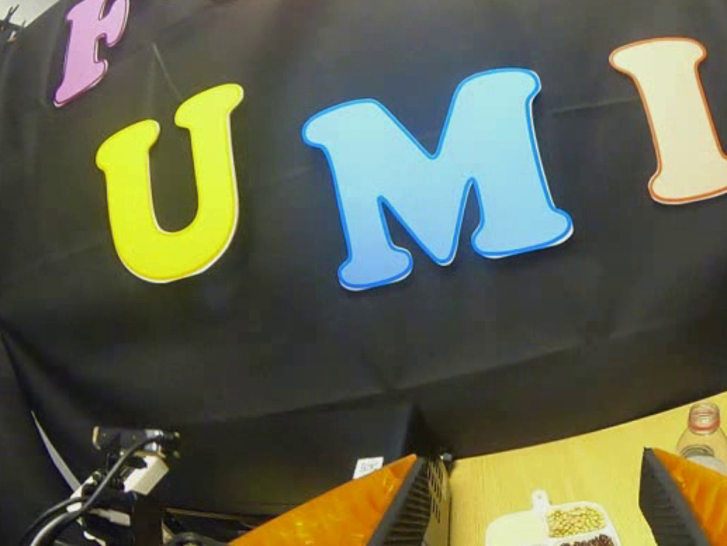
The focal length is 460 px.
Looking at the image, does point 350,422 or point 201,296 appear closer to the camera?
point 350,422

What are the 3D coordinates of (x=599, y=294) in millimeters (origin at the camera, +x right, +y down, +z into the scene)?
(334, 36, 578)

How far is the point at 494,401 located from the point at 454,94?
0.516m

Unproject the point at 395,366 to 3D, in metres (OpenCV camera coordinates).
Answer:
(0.044, 0.157, 0.661)

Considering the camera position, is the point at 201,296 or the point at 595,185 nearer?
the point at 595,185

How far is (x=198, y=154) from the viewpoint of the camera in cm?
65.8

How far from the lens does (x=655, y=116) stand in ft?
1.683

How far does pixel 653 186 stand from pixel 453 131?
302 millimetres

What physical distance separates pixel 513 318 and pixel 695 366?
0.326 m

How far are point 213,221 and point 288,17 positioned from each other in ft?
1.223

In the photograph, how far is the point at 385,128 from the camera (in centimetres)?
59.8

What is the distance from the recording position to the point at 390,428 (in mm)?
513

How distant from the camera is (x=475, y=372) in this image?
639mm

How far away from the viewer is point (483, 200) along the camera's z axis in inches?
23.08

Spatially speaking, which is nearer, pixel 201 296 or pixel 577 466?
pixel 577 466

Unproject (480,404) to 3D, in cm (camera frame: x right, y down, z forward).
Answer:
(16.9, 23.0, 64.8)

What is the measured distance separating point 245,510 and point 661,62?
2.831 ft

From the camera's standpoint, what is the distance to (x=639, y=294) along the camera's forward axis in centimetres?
56.4

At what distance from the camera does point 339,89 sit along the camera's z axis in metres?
0.606

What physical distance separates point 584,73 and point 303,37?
43.0cm

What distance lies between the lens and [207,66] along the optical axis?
0.641 meters
